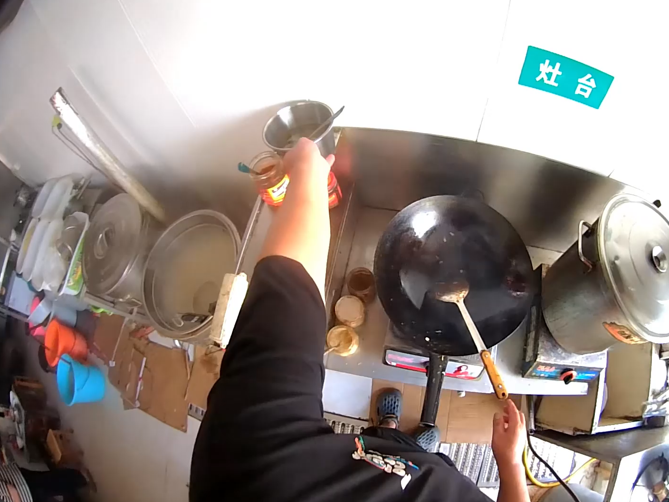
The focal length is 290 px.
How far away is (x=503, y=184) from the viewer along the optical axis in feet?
2.778

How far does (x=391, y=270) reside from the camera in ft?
2.260

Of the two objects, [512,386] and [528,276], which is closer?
[528,276]

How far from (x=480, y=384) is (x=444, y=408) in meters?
0.576

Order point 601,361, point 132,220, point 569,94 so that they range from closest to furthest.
point 569,94 < point 601,361 < point 132,220

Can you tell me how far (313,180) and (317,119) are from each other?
25.6cm

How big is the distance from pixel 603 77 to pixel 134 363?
2.514 meters

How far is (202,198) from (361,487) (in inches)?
33.92

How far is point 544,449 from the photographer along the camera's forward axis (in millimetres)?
888

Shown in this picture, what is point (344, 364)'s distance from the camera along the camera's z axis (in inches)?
32.04

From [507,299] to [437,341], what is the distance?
7.53 inches

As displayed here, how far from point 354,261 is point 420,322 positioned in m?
0.364

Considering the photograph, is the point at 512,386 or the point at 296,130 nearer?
the point at 296,130

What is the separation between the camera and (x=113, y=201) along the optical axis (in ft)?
3.171

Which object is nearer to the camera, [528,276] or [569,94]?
[569,94]

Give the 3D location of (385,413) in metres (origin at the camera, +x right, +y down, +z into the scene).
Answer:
(0.204, 0.708, 1.125)

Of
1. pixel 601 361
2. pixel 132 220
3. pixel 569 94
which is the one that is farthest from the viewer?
pixel 132 220

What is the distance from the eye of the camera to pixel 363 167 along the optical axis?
1012 mm

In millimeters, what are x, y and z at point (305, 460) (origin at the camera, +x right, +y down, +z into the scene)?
(-25, 143, 165)

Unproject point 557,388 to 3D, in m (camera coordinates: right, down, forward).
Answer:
(0.730, 0.457, 0.685)

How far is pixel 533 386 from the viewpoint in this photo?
713 mm

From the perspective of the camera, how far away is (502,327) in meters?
0.558

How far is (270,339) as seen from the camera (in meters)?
0.243
